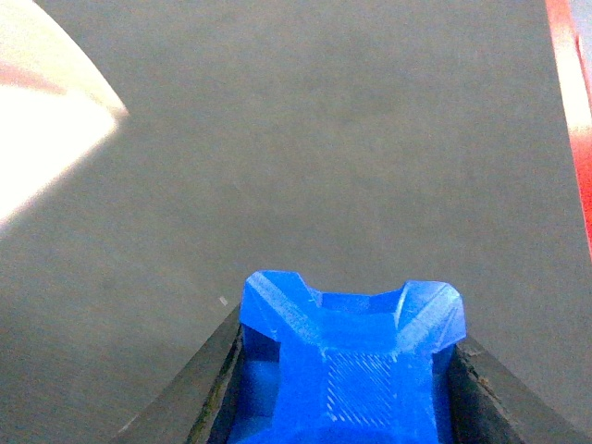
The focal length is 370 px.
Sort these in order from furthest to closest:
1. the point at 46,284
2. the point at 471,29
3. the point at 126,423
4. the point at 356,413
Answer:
1. the point at 471,29
2. the point at 46,284
3. the point at 126,423
4. the point at 356,413

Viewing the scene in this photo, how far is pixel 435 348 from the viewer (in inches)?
2.90

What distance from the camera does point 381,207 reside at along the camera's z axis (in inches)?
13.39

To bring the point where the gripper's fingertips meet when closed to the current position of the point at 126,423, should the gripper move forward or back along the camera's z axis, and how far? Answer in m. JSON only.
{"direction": "forward", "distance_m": 0.151}

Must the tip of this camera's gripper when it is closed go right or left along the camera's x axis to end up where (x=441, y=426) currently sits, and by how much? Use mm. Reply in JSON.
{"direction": "right", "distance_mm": 19}

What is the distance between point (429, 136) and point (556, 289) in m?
0.190

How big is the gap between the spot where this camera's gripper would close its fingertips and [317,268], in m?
0.208

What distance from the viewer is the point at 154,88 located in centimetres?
48.1

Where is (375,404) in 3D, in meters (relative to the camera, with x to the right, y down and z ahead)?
(0.012, 0.029, 0.062)

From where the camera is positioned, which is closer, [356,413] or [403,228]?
[356,413]

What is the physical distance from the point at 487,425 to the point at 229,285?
0.255m

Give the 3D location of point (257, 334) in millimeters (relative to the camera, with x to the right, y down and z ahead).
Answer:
(-9, 22, 77)

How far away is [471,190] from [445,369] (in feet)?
0.986

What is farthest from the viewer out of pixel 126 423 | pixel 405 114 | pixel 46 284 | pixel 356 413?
pixel 405 114

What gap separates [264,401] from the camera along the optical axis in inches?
3.07

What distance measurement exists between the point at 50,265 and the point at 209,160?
0.177 meters

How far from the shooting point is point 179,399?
6.5 centimetres

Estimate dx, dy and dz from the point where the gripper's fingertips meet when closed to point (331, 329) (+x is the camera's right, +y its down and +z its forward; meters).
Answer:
(-0.003, -0.004, -0.031)

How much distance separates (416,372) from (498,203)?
312 millimetres

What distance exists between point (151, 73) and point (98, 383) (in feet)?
1.325

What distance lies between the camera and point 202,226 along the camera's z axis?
1.127 ft

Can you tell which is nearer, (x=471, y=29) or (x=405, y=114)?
(x=405, y=114)

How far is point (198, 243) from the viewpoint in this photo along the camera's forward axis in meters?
0.332

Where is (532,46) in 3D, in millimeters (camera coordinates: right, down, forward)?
(291, -233, 468)

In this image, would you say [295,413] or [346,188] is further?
[346,188]

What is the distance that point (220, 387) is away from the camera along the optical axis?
0.236 feet

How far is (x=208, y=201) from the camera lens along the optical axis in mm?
361
